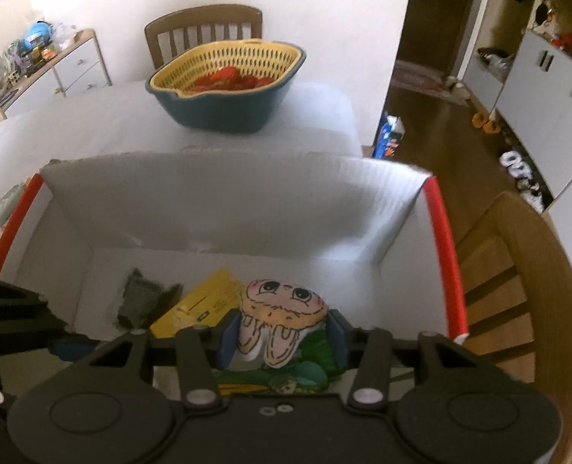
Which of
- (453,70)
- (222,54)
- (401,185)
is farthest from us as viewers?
(453,70)

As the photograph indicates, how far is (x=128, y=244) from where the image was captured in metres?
0.23

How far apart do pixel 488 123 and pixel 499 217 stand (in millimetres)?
2139

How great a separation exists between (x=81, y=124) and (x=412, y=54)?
2830mm

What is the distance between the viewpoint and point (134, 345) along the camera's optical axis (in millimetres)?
74

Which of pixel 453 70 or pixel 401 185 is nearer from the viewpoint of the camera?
pixel 401 185

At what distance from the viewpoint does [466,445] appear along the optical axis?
0.03 meters

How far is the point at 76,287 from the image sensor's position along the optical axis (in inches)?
8.08

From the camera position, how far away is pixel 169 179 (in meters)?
0.17

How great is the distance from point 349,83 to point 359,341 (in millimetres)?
1227

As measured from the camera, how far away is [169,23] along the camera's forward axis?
0.78 metres

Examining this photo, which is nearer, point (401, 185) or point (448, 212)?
point (401, 185)

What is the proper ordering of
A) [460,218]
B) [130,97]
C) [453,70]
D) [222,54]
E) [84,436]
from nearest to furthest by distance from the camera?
[84,436] < [222,54] < [130,97] < [460,218] < [453,70]

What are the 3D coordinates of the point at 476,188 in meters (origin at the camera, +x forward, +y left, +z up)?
(1.385, -1.126, 0.273)

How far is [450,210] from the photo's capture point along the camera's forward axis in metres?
1.27

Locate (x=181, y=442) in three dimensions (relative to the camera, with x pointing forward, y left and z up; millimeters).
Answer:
(39, 20, -39)

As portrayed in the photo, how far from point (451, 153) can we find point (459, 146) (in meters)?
0.16

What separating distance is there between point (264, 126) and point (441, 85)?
261.4 cm

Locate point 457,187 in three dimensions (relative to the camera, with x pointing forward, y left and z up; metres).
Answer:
(1.375, -0.969, 0.268)

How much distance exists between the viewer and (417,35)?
1956 mm

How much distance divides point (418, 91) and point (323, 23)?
1515mm

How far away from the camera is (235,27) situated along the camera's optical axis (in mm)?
853

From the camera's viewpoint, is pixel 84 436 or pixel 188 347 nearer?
pixel 84 436
